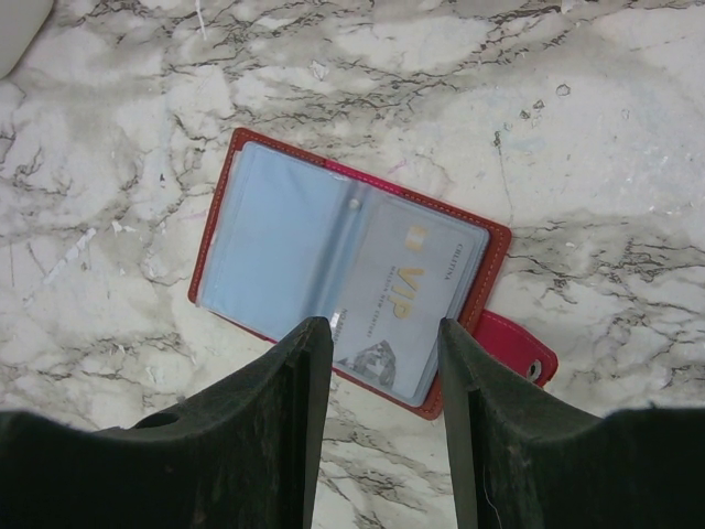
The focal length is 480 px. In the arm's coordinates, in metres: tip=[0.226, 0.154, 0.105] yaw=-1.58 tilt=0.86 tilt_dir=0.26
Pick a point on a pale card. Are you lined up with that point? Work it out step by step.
Pale card: at (403, 299)
Spot straight below the gripper: (439, 297)
Offset right in the image ≈ -0.019 m
Offset up in the image ≈ -0.001 m
Image right, in the arm's axes = (cos(yaw), sin(yaw)) = (cos(-1.58), sin(-1.58)) = (-0.009, -1.000)
Image up, in the arm's axes = (-sin(yaw), cos(yaw)) = (1.000, -0.009)
Move = offset right · image right + offset up · image up = -0.019 · (-0.009, -1.000) + (-0.001) · (1.000, -0.009) = (-0.001, 0.019) m
New position = tip + move = (0.226, 0.154) + (-0.001, 0.019) = (0.225, 0.173) m
Length of the move = √((-0.001)² + 0.019²) = 0.019 m
Lined up (within 0.02 m)? 0.019 < 0.02, so yes
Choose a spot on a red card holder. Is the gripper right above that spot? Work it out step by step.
Red card holder: at (272, 236)
Spot straight below the gripper: (439, 297)
Offset right in the image ≈ -0.089 m
Offset up in the image ≈ 0.030 m
Image right, in the arm's axes = (cos(yaw), sin(yaw)) = (cos(-1.58), sin(-1.58)) = (-0.009, -1.000)
Image up, in the arm's axes = (-sin(yaw), cos(yaw)) = (1.000, -0.009)
Move = offset right · image right + offset up · image up = -0.089 · (-0.009, -1.000) + 0.030 · (1.000, -0.009) = (0.031, 0.089) m
New position = tip + move = (0.226, 0.154) + (0.031, 0.089) = (0.257, 0.243) m
Length of the move = √(0.031² + 0.089²) = 0.094 m
Lined up (within 0.02 m)? 0.094 ≥ 0.02, so no
